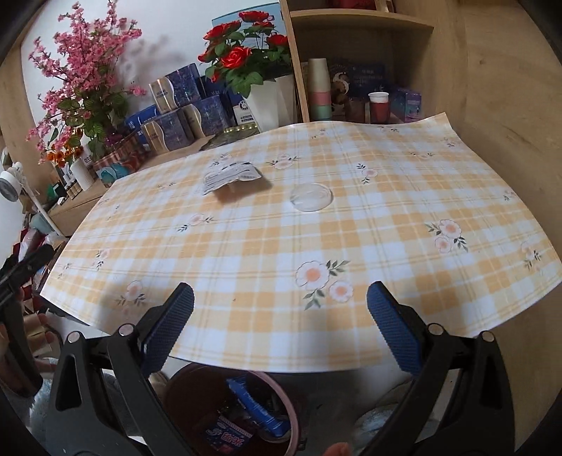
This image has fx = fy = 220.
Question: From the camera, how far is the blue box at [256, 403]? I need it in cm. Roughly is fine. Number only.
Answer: 27

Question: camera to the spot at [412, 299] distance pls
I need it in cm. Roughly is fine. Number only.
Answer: 19

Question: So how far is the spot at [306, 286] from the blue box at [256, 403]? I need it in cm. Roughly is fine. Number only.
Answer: 25

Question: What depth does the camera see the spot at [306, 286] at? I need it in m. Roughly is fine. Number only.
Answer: 0.23

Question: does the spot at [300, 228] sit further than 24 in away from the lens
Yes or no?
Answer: no

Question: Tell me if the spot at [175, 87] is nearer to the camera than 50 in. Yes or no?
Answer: yes

